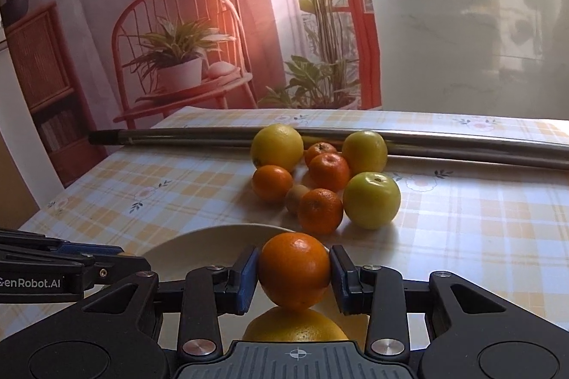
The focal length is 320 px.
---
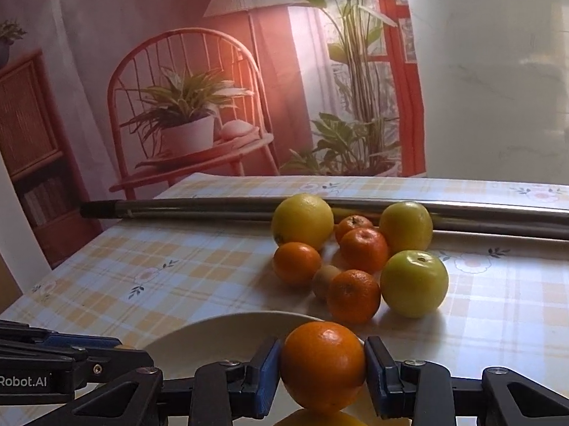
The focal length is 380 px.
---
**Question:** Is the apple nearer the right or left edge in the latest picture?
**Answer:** Right.

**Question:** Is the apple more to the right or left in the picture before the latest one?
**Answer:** Right.

